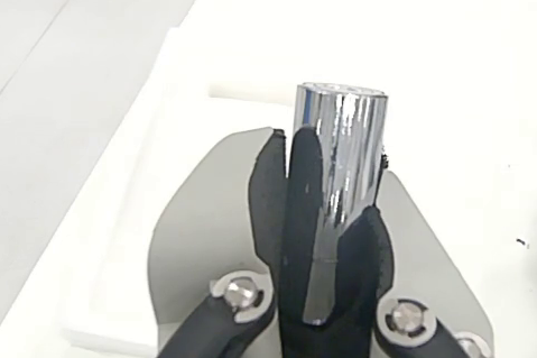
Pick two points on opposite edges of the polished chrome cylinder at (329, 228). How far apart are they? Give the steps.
Actual size ≈ 5.1 cm
Opposite edges: (322, 321), (342, 85)
Size in pixels = sqrt((342 - 322)^2 + (321 - 85)^2) = 237 px
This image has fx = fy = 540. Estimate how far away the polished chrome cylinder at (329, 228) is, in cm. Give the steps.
Depth = focal length * actual size / size in pixels = 540 * 5.1 / 237 = 11.6 cm
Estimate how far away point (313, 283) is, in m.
0.118
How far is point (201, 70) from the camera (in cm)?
51.2
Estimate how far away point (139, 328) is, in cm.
38.8
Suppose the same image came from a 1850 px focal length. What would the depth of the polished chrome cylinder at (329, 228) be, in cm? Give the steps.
Depth = focal length * actual size / size in pixels = 1850 * 5.1 / 237 = 39.8 cm
